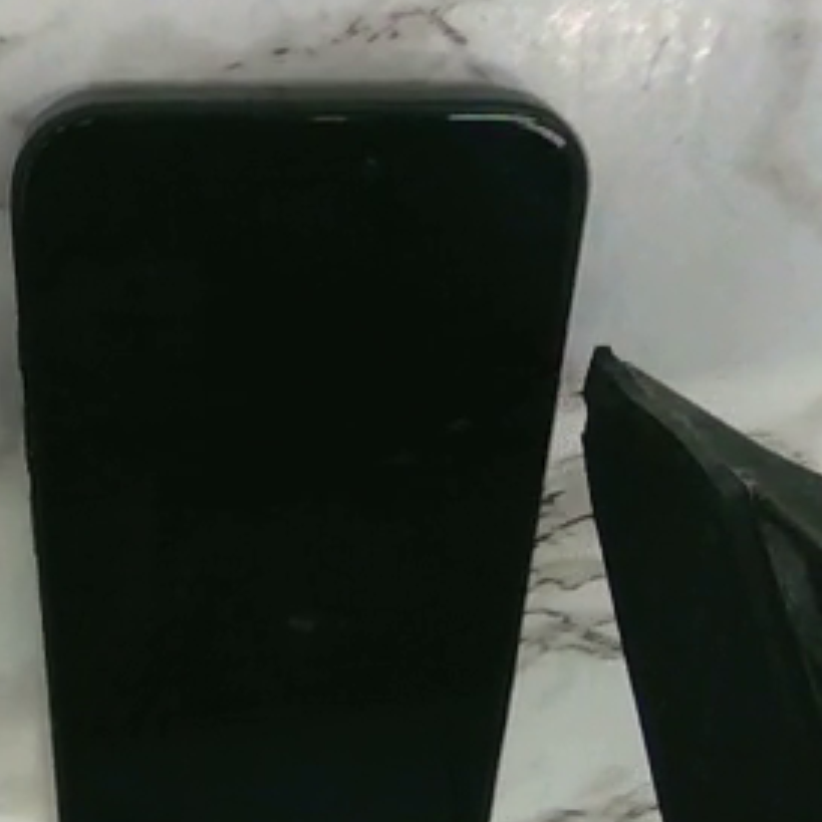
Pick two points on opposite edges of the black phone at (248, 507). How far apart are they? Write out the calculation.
Actual size ≈ 7.2 cm
Endpoints: (34, 507), (537, 507)
Apparent size = 537 − 34 = 503 px
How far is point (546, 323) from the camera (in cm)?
16.0
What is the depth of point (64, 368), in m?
0.15
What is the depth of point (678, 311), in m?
0.17
